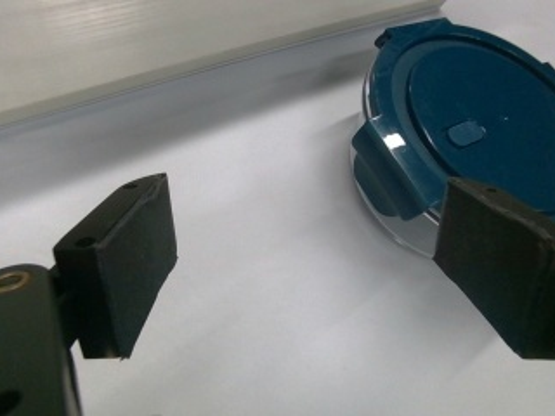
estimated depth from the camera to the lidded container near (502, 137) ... 188 millimeters
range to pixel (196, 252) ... 197 millimeters
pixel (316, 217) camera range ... 225 millimeters
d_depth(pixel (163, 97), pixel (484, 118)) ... 44 millimeters
